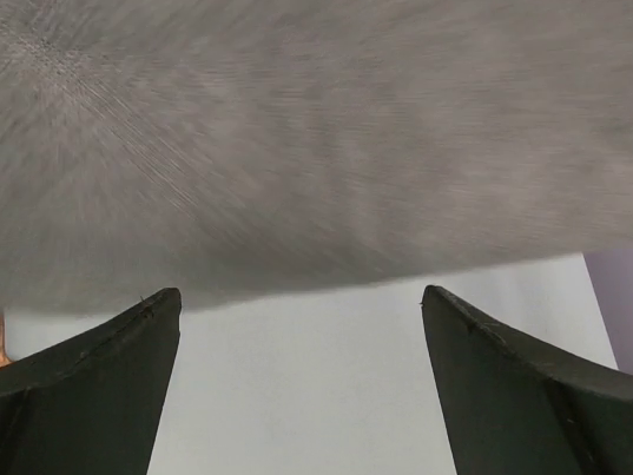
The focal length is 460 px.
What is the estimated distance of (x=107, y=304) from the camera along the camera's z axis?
296 mm

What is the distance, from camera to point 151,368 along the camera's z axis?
11.9 centimetres

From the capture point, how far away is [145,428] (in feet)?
0.38

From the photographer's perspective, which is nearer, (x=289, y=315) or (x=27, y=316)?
(x=27, y=316)

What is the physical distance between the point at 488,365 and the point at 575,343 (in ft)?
2.06

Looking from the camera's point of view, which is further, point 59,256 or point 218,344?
point 218,344

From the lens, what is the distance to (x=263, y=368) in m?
0.35

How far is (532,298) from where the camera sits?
595 millimetres

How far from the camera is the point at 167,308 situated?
0.13m

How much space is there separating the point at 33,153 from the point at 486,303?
46.8 cm

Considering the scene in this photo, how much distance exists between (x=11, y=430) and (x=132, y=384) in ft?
0.14

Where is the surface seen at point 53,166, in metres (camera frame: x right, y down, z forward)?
(-0.168, -0.045, 0.289)

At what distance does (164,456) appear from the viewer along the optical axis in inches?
11.52

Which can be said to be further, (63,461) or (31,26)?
(31,26)

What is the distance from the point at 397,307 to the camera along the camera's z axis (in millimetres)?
450

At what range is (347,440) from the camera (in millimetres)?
378

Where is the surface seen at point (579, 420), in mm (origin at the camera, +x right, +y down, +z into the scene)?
(38, 26, 66)

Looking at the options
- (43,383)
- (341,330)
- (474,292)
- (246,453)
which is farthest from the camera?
(474,292)

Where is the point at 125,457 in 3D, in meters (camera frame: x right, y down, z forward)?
(-0.043, 0.050, 0.102)

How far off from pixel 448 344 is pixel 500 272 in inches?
18.94

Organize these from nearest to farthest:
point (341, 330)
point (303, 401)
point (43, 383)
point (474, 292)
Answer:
1. point (43, 383)
2. point (303, 401)
3. point (341, 330)
4. point (474, 292)

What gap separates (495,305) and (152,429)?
1.621ft

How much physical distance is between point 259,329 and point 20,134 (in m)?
0.21
